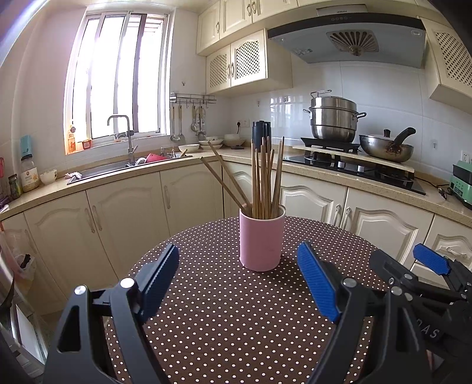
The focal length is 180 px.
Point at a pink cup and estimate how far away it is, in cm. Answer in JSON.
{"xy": [261, 237], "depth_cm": 29.7}
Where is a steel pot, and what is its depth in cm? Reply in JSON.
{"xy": [377, 146], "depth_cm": 62.9}
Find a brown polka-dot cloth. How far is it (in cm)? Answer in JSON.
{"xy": [227, 323], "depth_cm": 21.8}
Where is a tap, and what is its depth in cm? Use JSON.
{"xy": [130, 132], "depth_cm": 111.2}
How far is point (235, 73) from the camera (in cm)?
123.6
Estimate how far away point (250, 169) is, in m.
1.048
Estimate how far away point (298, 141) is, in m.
1.386
